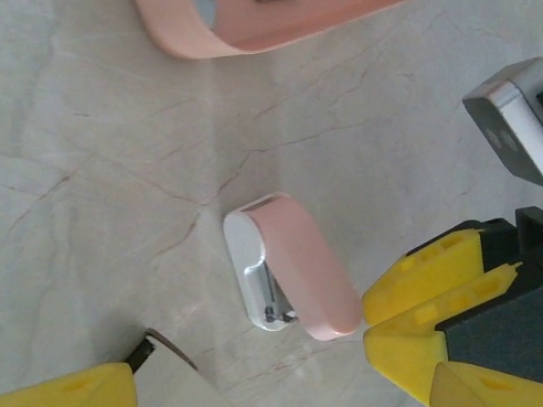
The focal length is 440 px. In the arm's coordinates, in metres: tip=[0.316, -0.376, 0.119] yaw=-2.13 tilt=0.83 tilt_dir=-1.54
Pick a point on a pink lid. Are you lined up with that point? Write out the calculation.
Pink lid: pixel (304, 265)
Going straight down, the gripper lands at: (111, 308)
Offset right in the image ≈ 0.063 m
Offset up in the image ≈ 0.015 m
Image right, in the arm's axes = (cos(yaw), sin(yaw)) = (cos(-2.13), sin(-2.13)) = (-0.531, -0.848)
Image up, in the arm's axes = (-sin(yaw), cos(yaw)) = (0.848, -0.531)
Move = offset right × image right + offset up × image up = 0.063 × (-0.531, -0.848) + 0.015 × (0.848, -0.531) = (-0.021, -0.061) m
New position = tip + move = (0.316, -0.376) + (-0.021, -0.061) = (0.295, -0.437) m
Distance to move = √((-0.021)² + (-0.061)²) = 0.065 m
Lined up (within 0.02 m)? 0.065 ≥ 0.02, so no
